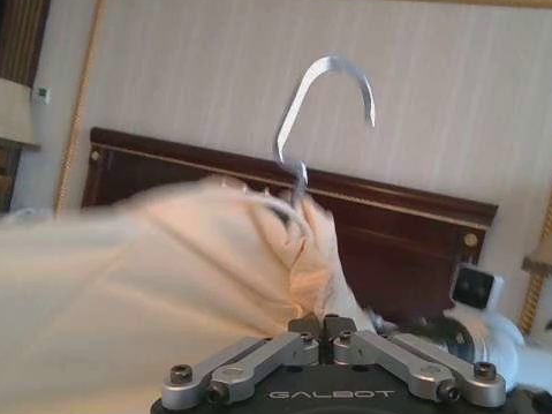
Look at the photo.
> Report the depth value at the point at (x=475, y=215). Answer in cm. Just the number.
164.2
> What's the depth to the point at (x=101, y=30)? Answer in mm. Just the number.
2499
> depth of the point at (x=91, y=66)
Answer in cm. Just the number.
251.0
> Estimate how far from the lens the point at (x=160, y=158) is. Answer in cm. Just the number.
222.6
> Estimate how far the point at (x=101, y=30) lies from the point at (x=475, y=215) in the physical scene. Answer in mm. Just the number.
2116
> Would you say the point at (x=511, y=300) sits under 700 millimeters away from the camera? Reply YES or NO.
NO.
